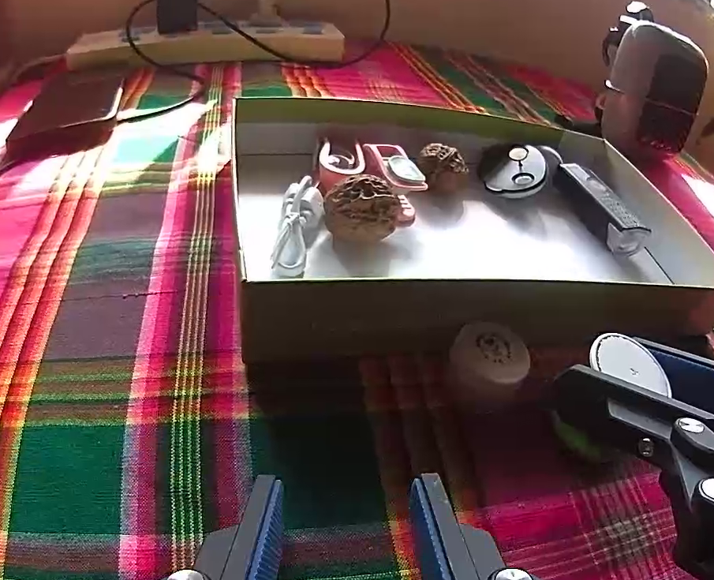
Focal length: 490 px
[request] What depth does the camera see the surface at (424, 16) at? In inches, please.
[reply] roughly 20.3 inches
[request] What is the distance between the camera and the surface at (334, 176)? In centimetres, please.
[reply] roughly 22.1 centimetres
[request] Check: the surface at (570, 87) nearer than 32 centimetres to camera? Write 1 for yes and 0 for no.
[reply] 0
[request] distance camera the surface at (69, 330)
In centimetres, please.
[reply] roughly 15.5 centimetres
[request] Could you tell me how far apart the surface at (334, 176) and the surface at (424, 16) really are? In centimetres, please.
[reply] roughly 41.7 centimetres
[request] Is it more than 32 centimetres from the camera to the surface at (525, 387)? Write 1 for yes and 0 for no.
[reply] 0
